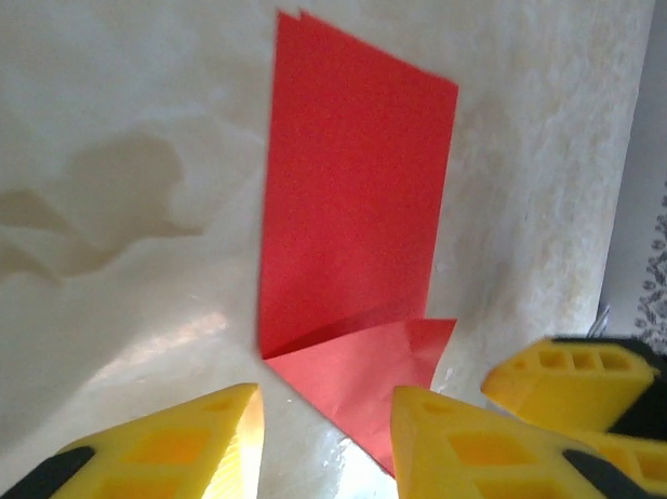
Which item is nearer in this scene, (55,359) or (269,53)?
(55,359)

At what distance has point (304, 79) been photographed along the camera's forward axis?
12.4cm

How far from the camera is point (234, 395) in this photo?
82mm

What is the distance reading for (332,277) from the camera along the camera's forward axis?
0.498 feet

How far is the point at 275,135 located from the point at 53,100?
5.5 cm

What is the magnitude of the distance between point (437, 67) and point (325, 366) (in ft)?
0.419

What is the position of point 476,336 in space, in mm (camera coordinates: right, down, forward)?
(90, 55, 268)

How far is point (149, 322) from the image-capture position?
0.103 meters

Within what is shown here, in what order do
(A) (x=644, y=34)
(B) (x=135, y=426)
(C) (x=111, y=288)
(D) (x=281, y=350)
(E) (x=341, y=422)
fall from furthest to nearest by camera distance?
(A) (x=644, y=34) > (E) (x=341, y=422) > (D) (x=281, y=350) > (C) (x=111, y=288) > (B) (x=135, y=426)

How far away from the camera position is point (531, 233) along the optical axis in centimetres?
30.6

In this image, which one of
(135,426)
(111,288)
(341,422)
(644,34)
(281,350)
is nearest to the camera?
(135,426)

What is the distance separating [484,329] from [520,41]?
0.171 m

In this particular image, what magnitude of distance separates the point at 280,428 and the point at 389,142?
0.365ft

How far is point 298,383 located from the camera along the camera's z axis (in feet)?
0.486

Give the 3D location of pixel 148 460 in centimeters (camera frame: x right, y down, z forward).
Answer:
(-3.1, 3.5, 6.9)

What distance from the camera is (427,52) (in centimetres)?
16.8

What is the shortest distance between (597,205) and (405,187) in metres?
0.369

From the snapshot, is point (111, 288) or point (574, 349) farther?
point (574, 349)

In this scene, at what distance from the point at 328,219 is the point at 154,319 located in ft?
0.212

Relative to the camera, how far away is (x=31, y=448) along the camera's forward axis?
0.089 metres

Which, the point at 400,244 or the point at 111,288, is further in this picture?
the point at 400,244

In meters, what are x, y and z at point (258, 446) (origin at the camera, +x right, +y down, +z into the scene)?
(-0.016, 0.041, 0.089)

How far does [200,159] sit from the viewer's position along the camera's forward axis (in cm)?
10.5
